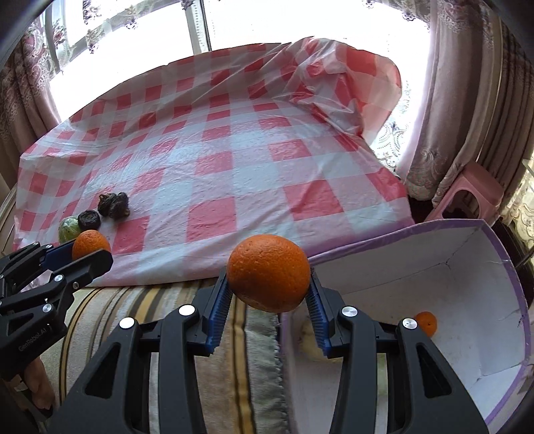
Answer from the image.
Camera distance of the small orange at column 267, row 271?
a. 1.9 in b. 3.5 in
b

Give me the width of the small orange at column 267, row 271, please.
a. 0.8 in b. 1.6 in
b

